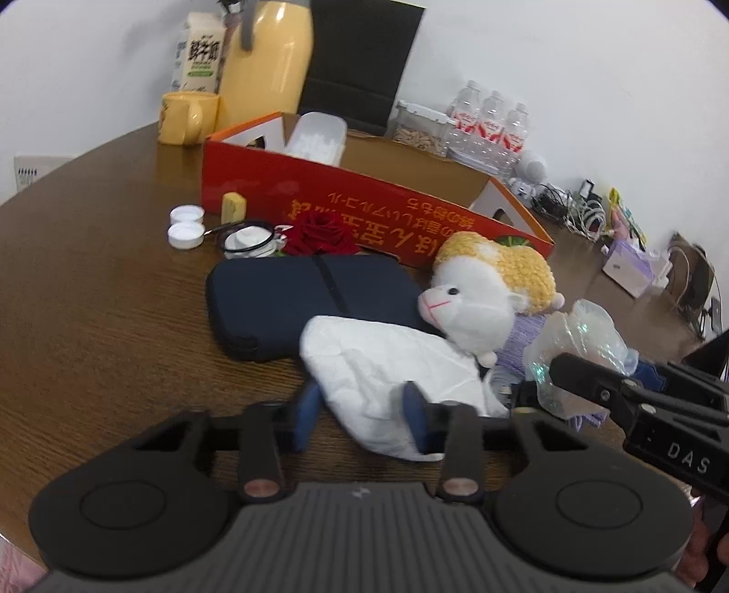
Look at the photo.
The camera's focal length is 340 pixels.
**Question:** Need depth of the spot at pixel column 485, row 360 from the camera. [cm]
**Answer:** 20.5

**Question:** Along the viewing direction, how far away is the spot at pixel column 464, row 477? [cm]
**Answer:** 6.3

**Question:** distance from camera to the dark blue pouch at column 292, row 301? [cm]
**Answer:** 18.6

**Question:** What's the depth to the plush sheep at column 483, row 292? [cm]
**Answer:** 19.9

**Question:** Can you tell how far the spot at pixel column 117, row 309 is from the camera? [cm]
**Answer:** 17.4

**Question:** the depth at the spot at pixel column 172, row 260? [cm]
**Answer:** 22.4

